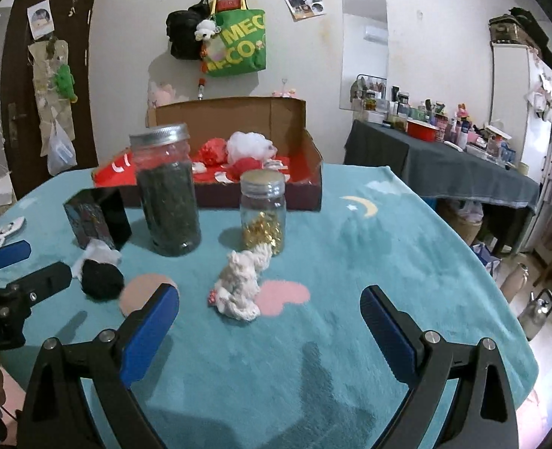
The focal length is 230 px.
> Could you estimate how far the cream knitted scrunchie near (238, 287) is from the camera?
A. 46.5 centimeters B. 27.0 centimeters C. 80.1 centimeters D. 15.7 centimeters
D. 15.7 centimeters
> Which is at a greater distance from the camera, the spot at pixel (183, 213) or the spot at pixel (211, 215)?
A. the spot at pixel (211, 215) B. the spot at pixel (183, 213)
A. the spot at pixel (211, 215)
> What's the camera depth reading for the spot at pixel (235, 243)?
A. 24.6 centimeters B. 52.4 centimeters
A. 24.6 centimeters
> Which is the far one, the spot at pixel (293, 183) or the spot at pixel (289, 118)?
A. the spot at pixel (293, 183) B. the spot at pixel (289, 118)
B. the spot at pixel (289, 118)
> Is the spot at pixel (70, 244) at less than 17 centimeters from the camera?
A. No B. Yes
A. No
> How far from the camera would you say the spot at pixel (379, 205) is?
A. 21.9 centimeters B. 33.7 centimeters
B. 33.7 centimeters
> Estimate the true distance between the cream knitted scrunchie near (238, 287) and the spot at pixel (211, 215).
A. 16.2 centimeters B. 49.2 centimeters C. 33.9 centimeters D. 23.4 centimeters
A. 16.2 centimeters
